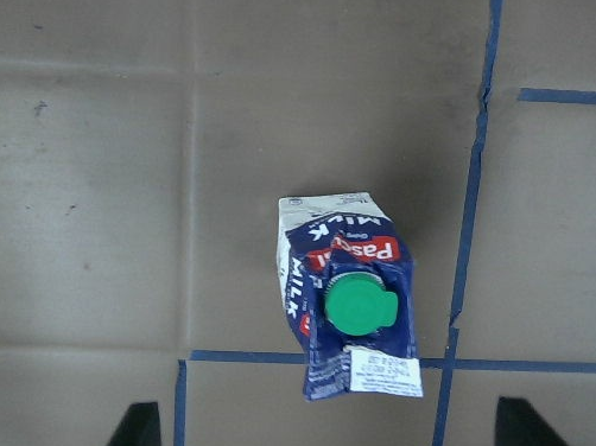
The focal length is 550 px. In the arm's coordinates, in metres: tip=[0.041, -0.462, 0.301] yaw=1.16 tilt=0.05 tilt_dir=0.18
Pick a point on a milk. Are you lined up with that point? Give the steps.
Milk: at (353, 298)
Where the gripper would land: (300, 289)
Error right in the picture ≈ 0.026 m
Error up in the picture ≈ -0.003 m
Picture right, in the arm's axes = (cos(yaw), sin(yaw)) = (cos(1.16), sin(1.16)) = (0.399, 0.917)
Picture up, in the arm's axes = (-sin(yaw), cos(yaw)) = (-0.917, 0.399)
Move = error right * picture right + error up * picture up = 0.026 * (0.399, 0.917) + (-0.003) * (-0.917, 0.399) = (0.013, 0.023) m
Target = tip + move = (0.041, -0.462) + (0.013, 0.023) = (0.054, -0.439) m
Length of the move = sqrt(0.013^2 + 0.023^2) = 0.026 m
Lined up (within 0.02 m)? 0.026 >= 0.02, so no
